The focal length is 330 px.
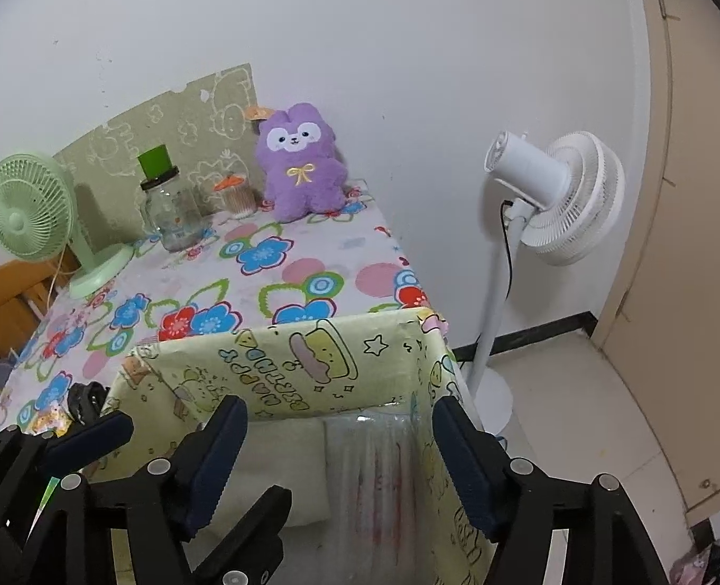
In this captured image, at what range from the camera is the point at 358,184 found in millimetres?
601

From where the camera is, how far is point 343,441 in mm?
195

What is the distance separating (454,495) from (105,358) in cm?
41.8

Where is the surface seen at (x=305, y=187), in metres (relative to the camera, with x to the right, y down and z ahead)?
(-0.083, -0.165, 0.487)

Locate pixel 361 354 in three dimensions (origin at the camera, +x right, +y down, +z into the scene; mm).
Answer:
(1, 35, 181)

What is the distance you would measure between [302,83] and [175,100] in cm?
24.4

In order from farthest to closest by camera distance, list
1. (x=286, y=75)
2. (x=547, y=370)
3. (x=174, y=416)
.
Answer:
(x=547, y=370) > (x=286, y=75) > (x=174, y=416)

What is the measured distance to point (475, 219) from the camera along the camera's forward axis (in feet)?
2.453

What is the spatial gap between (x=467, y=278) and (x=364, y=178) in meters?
0.398

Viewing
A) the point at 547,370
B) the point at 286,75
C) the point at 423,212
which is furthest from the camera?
the point at 547,370

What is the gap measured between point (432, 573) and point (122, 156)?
77.6 cm

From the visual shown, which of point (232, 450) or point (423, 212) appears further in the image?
point (423, 212)

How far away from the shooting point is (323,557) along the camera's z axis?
0.467 ft

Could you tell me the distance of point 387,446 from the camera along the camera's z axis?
7.37 inches

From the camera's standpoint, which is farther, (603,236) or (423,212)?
(423,212)

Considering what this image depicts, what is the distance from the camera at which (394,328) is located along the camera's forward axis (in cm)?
17.5

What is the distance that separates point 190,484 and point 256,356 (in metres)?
0.119

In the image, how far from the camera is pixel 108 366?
303 millimetres

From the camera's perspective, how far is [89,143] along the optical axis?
1.478ft

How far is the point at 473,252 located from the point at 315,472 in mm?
738

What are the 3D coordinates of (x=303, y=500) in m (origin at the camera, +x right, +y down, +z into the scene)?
(-0.032, 0.122, 0.161)

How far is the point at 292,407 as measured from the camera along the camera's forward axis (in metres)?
0.204
